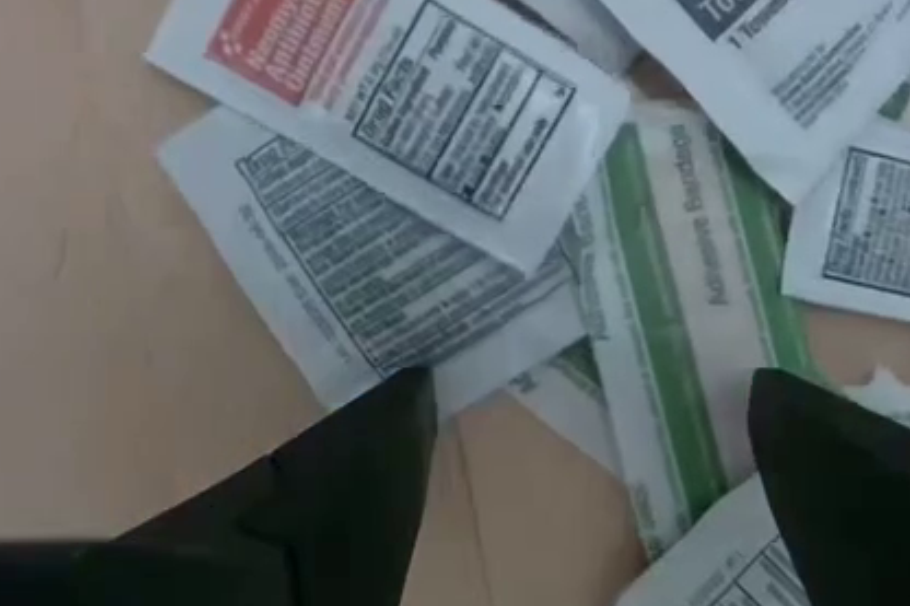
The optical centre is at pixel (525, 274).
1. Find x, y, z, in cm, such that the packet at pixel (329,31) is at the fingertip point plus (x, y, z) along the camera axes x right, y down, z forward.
(-3.9, -5.4, -0.6)
